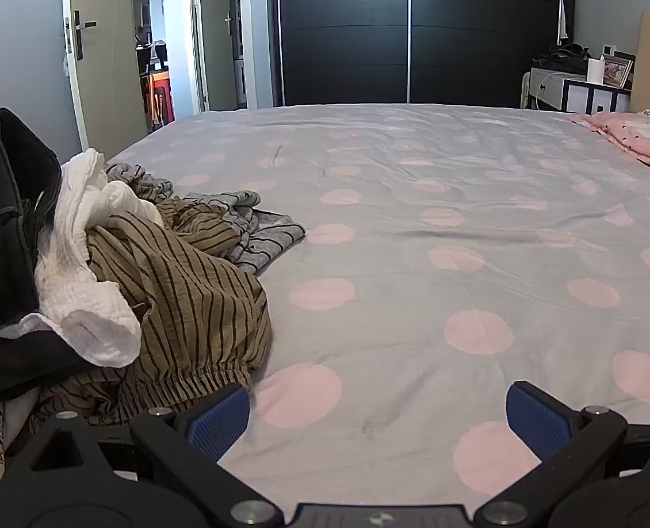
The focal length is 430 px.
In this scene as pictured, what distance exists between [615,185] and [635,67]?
1142 millimetres

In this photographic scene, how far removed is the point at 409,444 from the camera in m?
0.300

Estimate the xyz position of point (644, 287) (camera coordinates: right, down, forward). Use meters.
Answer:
(0.410, 0.026, 0.445)

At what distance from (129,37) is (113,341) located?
100.94 inches

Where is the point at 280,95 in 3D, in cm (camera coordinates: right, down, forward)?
(-28.1, -100.5, 243.0)

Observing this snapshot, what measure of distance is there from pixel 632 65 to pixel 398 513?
84.32 inches

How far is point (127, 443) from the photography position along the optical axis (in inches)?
3.36

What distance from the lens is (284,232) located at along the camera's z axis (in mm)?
578

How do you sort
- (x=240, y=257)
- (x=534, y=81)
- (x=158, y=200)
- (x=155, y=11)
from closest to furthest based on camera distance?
(x=240, y=257) < (x=158, y=200) < (x=534, y=81) < (x=155, y=11)

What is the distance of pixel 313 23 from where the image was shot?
2.200m

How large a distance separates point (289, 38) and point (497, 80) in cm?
123.4

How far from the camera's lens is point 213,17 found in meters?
3.396

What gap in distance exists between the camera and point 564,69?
5.804 feet

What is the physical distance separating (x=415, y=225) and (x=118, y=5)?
2.330m

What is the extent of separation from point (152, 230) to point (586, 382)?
1.321 ft

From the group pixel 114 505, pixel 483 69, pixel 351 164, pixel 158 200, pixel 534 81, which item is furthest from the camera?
pixel 483 69

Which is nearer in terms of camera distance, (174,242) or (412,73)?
(174,242)

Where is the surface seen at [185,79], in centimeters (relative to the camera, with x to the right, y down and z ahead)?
(-123.3, -157.8, 333.3)

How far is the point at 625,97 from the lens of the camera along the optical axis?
1.485 m

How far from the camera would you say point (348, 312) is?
44.4 cm

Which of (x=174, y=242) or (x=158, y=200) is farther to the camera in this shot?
(x=158, y=200)

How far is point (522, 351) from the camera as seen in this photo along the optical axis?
37.5 centimetres
